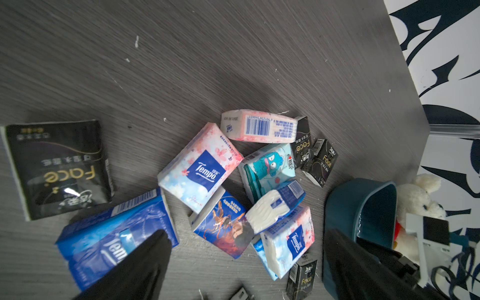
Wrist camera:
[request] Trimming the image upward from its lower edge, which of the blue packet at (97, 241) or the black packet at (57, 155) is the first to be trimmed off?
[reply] the blue packet
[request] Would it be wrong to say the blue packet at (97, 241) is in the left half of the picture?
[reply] no
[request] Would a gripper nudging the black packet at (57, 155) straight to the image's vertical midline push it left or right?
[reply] right
